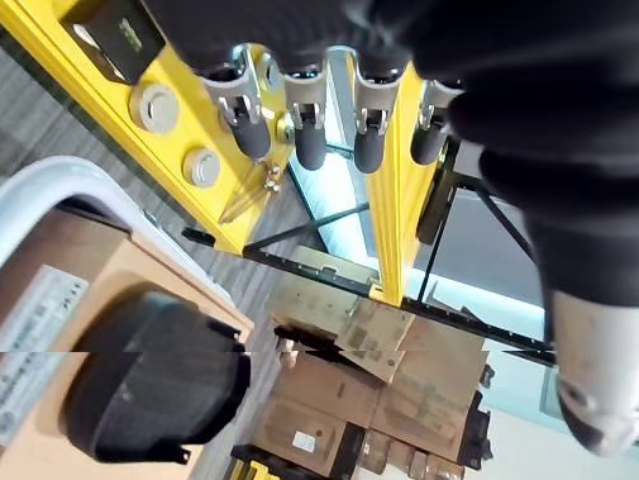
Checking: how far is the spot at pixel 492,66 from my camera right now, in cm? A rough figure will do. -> Its depth is about 6 centimeters.
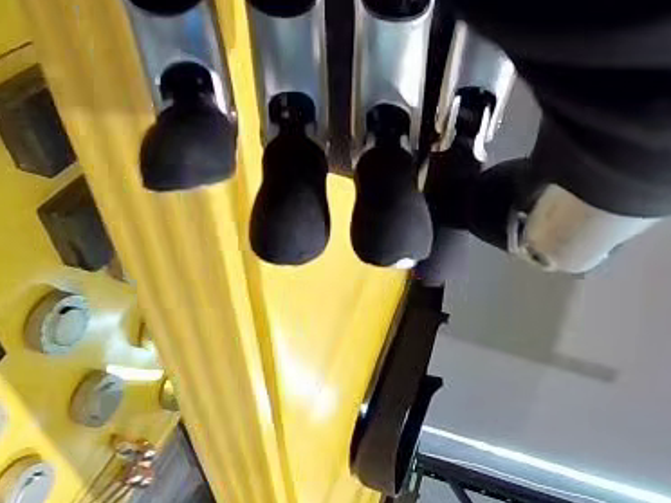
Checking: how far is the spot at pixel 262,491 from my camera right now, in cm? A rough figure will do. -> Its depth is about 35 centimeters.
